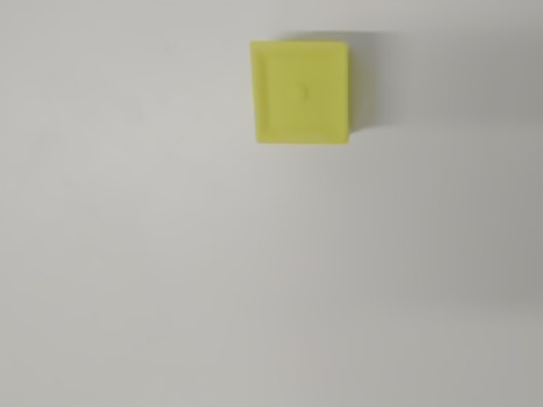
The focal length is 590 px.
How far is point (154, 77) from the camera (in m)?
0.378
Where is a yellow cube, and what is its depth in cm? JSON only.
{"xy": [301, 77], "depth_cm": 33.0}
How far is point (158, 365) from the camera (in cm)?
45.1
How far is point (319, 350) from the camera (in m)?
0.445
